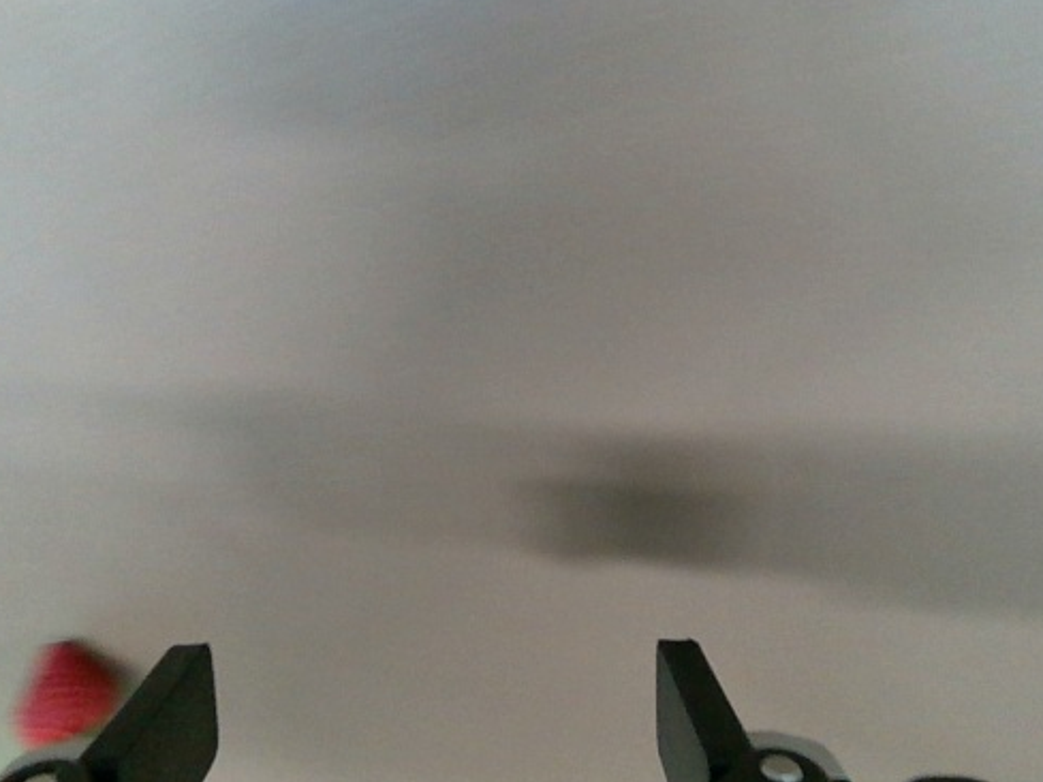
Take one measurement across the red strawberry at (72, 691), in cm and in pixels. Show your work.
Real size ≈ 3.6 cm
Endpoints: (50, 745), (90, 650)
Size in pixels = √((90 - 50)² + (745 - 650)²) = 103 px
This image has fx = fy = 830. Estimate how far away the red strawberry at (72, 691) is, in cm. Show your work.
Depth = focal length × real size / size in pixels = 830 × 3.6 / 103 = 29.0 cm
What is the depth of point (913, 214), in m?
0.15
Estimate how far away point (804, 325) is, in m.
0.17
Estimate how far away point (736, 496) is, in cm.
18.8
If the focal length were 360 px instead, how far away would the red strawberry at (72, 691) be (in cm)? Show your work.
Depth = focal length × real size / size in pixels = 360 × 3.6 / 103 = 12.6 cm
